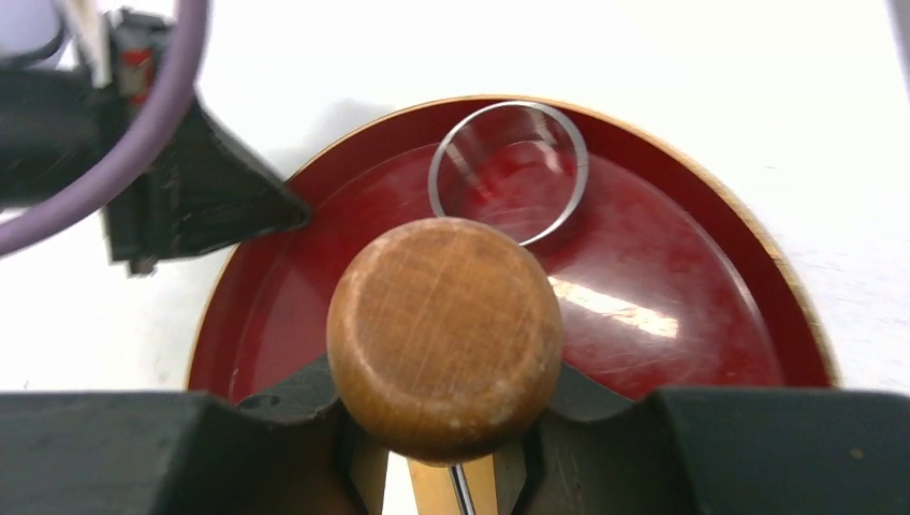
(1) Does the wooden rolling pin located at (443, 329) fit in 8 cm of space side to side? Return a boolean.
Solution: True
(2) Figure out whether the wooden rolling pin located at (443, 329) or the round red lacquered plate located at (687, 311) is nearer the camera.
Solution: the wooden rolling pin
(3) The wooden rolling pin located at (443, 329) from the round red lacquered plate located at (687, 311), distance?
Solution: Straight line: 6.4 in.
